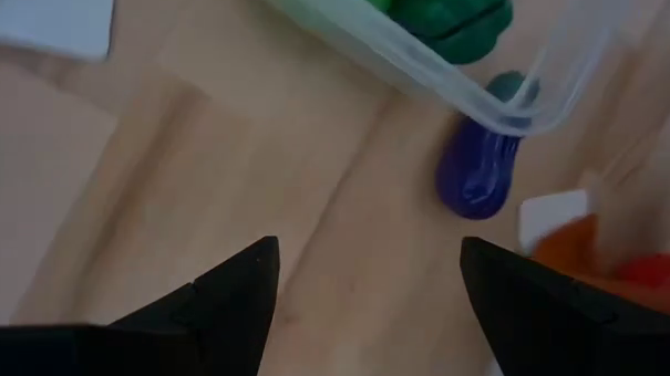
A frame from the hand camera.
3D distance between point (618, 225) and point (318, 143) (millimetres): 214
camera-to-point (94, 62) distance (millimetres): 137
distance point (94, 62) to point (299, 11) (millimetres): 83
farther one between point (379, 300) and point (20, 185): point (379, 300)
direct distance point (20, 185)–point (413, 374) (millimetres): 203
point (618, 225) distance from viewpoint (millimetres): 235
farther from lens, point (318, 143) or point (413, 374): point (413, 374)
